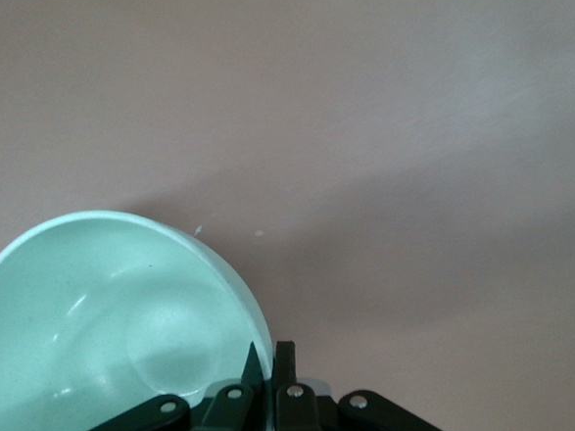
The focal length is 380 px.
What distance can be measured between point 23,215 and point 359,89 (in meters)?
0.340

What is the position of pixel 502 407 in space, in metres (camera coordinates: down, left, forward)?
(0.167, -0.186, 0.317)

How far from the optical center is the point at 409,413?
0.334ft

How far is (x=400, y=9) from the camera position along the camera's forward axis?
0.305 m

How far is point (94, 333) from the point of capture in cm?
19.2

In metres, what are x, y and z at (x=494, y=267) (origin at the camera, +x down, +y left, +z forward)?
(0.044, -0.173, 0.311)

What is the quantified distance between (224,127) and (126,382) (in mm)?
217

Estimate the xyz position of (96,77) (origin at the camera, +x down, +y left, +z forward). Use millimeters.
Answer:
(-125, 174, 350)

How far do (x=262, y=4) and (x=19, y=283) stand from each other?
0.903 ft

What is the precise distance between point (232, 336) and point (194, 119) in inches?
8.49

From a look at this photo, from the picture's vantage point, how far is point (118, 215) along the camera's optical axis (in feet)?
0.510

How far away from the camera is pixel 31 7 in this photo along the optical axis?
0.354 m

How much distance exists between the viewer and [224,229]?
0.346 metres

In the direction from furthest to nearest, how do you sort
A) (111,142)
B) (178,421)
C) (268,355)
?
1. (111,142)
2. (268,355)
3. (178,421)

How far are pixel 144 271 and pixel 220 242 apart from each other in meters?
0.159

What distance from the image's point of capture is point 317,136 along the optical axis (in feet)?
1.060

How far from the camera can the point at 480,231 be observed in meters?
0.310

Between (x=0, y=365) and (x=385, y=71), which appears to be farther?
(x=385, y=71)

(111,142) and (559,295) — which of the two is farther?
(111,142)

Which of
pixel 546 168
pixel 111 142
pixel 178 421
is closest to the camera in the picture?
pixel 178 421

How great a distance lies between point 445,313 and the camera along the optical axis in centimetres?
31.9

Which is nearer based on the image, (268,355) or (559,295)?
(268,355)

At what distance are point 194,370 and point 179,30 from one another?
0.281 meters
